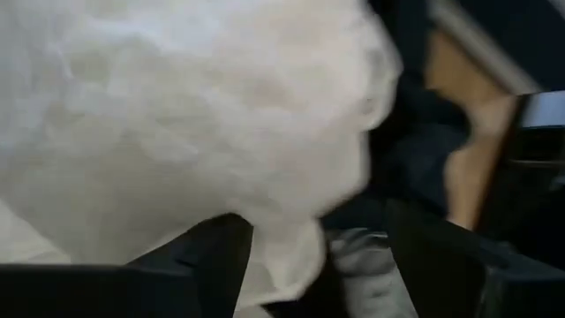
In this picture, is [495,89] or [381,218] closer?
[381,218]

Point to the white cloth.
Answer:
(195, 115)

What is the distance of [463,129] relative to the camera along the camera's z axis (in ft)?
0.729

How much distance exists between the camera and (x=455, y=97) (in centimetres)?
29.6

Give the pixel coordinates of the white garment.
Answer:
(296, 252)

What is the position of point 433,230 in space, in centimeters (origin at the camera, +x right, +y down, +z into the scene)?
(3.9, 1.8, 7.4)

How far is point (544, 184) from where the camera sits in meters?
0.292

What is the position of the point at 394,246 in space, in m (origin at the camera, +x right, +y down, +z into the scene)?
(0.036, 0.028, 0.094)

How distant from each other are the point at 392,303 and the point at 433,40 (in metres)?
0.252

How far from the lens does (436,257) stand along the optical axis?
0.236 feet

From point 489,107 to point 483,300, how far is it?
0.329 meters

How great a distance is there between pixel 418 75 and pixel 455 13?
88 millimetres

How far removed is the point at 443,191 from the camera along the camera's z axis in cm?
23.1

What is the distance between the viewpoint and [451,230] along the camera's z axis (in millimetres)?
74

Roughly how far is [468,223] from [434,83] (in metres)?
0.151

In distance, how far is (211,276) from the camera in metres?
0.066

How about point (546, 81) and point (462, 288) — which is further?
point (546, 81)

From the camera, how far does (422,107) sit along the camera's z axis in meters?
0.233

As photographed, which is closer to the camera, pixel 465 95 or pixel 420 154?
pixel 420 154
